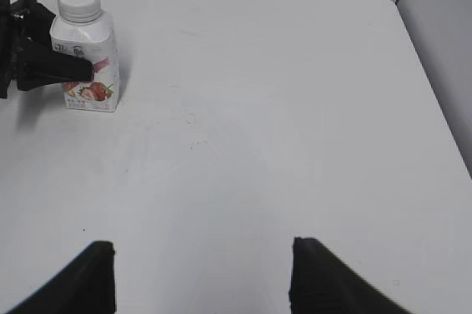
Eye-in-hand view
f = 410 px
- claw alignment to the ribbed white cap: 110 millimeters to the left, 61 millimeters up.
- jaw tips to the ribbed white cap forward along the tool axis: 321 millimeters.
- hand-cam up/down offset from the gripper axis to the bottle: 43 millimeters up.
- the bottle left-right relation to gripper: Left.
